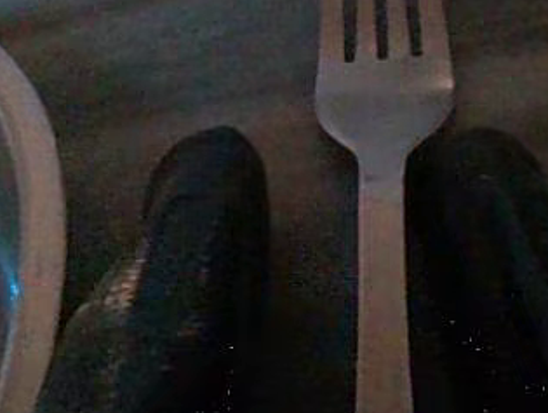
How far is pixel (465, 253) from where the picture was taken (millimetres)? Depth: 83 millimetres.
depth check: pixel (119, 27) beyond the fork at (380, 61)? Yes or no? Yes
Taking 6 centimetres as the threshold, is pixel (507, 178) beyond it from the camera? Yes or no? Yes
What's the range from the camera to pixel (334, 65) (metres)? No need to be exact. About 0.12 metres.
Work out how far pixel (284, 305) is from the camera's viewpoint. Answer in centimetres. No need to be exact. That's 10 centimetres.
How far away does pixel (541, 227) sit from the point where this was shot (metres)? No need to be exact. Maybe 0.08 metres.
